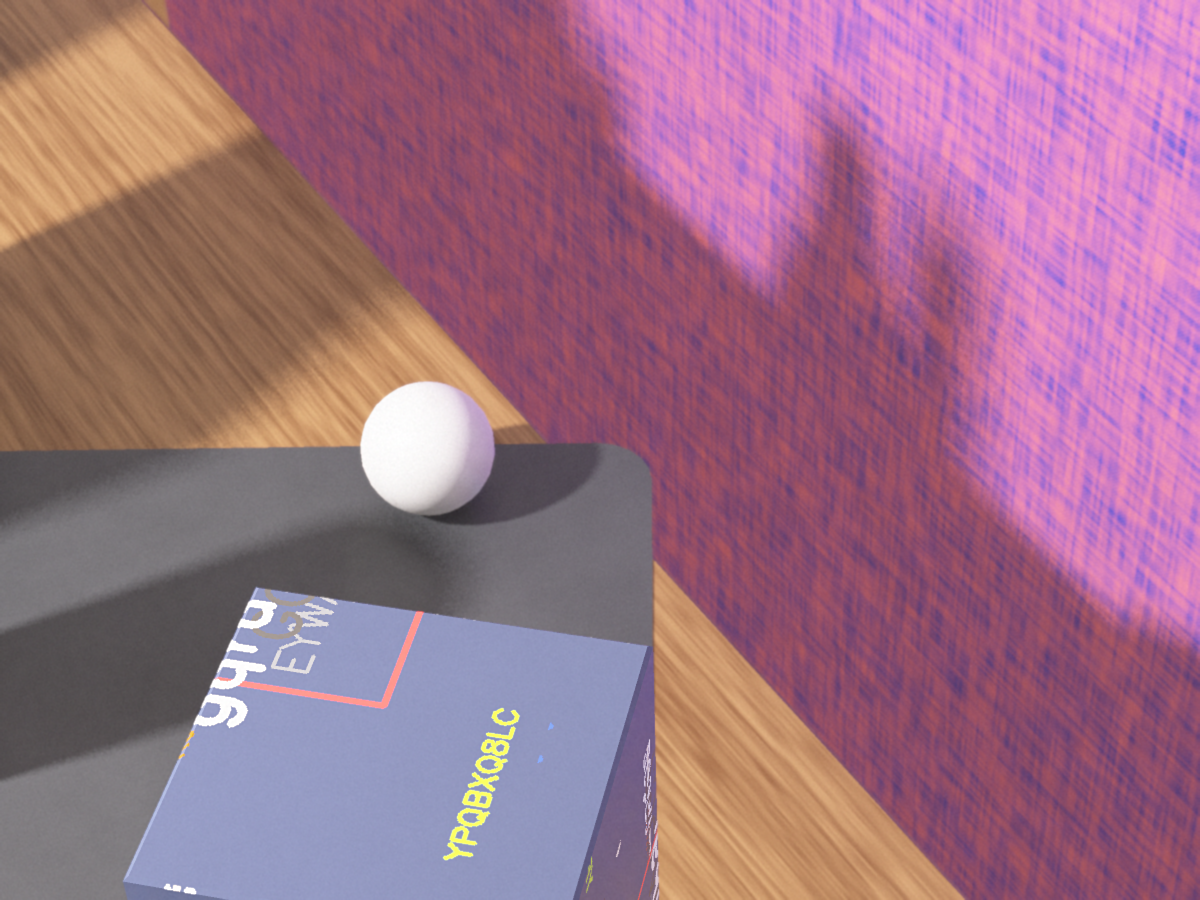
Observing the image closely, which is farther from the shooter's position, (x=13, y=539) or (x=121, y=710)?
(x=13, y=539)

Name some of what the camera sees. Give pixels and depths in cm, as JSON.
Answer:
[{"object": "ball", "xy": [427, 448], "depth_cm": 76.1}]

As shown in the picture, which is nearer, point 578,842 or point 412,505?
point 578,842

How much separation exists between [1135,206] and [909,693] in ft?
1.207

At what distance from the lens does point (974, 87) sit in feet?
3.222

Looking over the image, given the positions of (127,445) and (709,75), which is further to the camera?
(709,75)

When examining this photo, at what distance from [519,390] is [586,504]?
0.729 metres

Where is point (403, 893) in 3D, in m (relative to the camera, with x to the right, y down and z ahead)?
(-0.030, 0.069, 0.404)

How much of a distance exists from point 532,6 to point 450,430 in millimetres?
574

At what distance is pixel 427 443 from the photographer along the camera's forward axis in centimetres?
76.1

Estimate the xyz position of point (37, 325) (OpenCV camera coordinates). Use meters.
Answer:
(-0.186, -0.041, 0.861)

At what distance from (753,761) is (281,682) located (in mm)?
297

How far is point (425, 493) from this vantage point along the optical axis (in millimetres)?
766

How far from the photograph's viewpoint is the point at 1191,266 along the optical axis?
908 millimetres

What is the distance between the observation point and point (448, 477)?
0.764m

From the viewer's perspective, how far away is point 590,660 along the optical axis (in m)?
0.438

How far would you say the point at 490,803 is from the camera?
416 mm

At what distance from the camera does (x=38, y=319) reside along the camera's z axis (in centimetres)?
86.3
